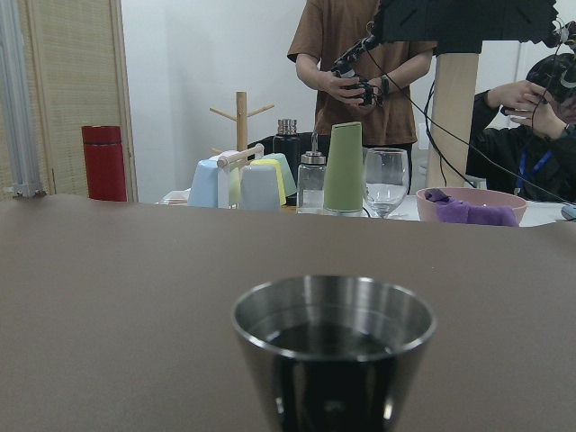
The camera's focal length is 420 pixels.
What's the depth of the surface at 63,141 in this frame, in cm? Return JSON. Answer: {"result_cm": 152.5}
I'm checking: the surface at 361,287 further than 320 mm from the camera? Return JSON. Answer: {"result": false}
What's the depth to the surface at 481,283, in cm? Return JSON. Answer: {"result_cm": 39.7}
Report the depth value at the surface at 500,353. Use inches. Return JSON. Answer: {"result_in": 11.3}
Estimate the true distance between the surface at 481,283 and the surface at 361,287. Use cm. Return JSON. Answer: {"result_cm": 20.9}
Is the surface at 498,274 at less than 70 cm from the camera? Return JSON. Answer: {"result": true}
